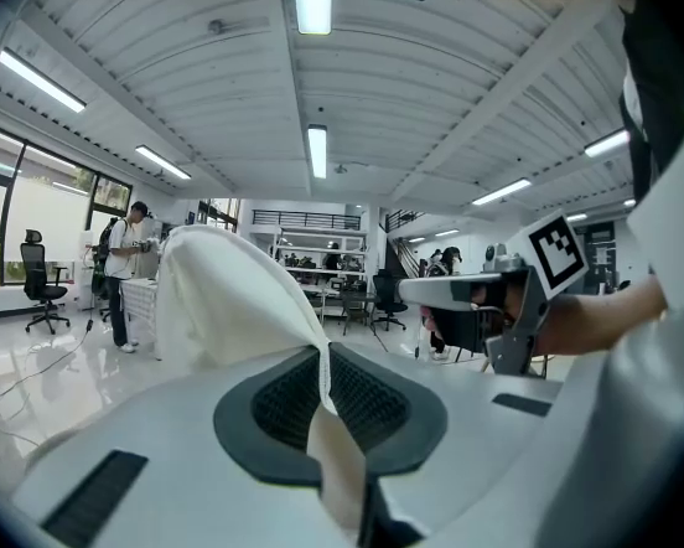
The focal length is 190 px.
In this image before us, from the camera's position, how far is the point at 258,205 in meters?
4.610

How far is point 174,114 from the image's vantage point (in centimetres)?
121.2

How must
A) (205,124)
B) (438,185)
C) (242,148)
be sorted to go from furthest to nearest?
(438,185) > (242,148) > (205,124)

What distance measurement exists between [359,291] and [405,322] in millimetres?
1178

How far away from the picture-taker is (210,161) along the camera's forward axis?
7.776 feet

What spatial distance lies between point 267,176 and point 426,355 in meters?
4.061

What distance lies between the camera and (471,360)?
2.115m

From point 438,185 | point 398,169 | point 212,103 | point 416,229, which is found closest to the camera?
point 212,103

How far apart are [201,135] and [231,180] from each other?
1617 mm

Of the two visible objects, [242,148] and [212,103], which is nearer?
[212,103]

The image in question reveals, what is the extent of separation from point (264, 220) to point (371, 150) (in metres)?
3.478

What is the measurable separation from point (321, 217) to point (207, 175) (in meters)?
2.843

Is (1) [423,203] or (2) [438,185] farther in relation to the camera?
(1) [423,203]

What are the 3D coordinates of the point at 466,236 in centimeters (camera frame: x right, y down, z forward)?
(355.2, -101.2, 476.1)

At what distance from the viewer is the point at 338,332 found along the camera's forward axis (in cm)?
299.5

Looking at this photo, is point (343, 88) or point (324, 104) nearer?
point (343, 88)

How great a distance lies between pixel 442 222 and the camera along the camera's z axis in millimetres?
4783

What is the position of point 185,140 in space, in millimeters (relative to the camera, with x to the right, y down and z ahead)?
(-2232, -1900, 1742)

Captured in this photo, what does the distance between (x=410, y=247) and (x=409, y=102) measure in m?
4.907

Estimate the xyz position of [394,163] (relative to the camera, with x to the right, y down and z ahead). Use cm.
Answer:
(86.6, -174.1, 263.0)

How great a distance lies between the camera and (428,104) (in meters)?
1.378

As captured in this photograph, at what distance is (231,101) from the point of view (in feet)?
4.158

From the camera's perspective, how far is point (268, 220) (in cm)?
468.4
